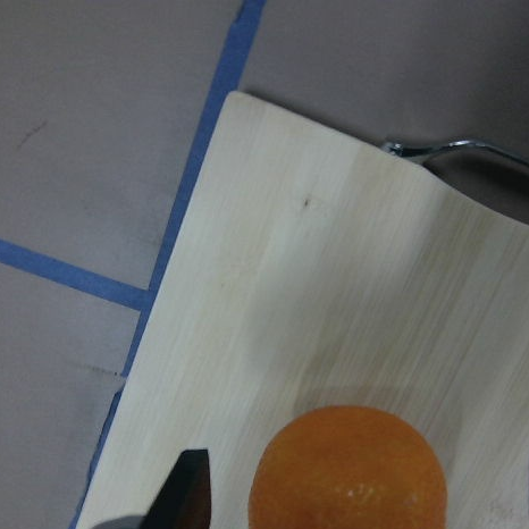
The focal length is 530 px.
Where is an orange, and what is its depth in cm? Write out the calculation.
Position in the image: (347, 476)
Endpoints: (255, 475), (443, 475)
Apparent span = 443 - 255 = 188 px
Physical span ≈ 6.3 cm
Depth = focal length · physical span / apparent span = 530 · 6.3 / 188 = 17.8 cm
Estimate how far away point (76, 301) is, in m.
0.21
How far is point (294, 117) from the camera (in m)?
0.18
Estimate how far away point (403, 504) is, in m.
0.16
